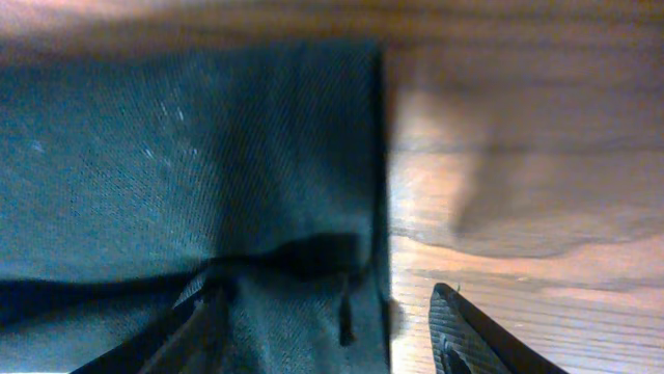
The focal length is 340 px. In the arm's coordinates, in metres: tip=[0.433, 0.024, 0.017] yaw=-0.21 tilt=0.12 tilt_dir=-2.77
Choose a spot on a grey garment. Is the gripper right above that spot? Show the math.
Grey garment: at (190, 159)
Going straight down, the gripper lands at: (335, 255)
Error right in the image ≈ -0.043 m
Error up in the image ≈ 0.035 m
Image right, in the arm's axes = (cos(yaw), sin(yaw)) = (cos(-0.21), sin(-0.21)) = (0.978, -0.208)
Image up, in the arm's axes = (-sin(yaw), cos(yaw)) = (0.208, 0.978)
Move = error right × image right + error up × image up = -0.043 × (0.978, -0.208) + 0.035 × (0.208, 0.978) = (-0.035, 0.043) m
Target = tip + move = (0.433, 0.024) + (-0.035, 0.043) = (0.398, 0.067) m
Length of the move = √((-0.035)² + 0.043²) = 0.055 m
Lined up (within 0.02 m)? 0.055 ≥ 0.02, so no
